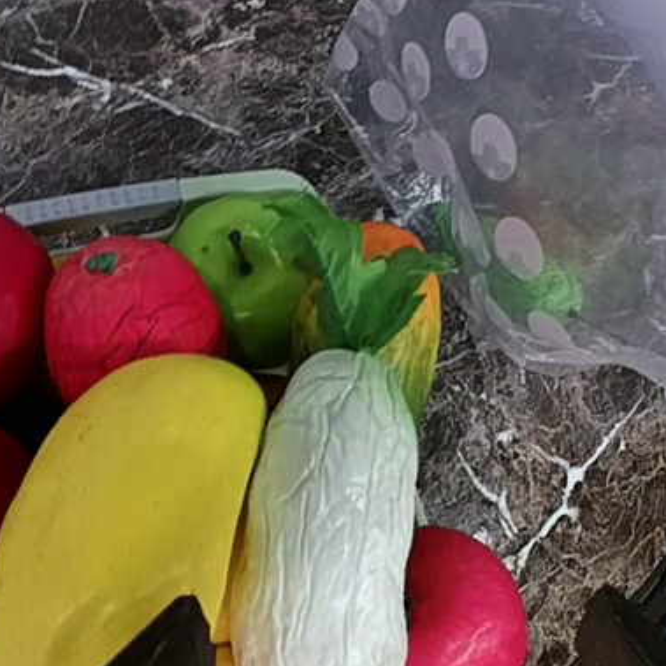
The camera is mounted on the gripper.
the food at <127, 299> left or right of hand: Left
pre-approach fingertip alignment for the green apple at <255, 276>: Left: 55 millimetres / up: 0 millimetres
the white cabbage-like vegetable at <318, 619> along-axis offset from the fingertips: 36 millimetres
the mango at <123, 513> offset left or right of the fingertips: Left: 63 millimetres
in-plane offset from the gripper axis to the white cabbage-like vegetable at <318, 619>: Left: 20 millimetres / down: 47 millimetres
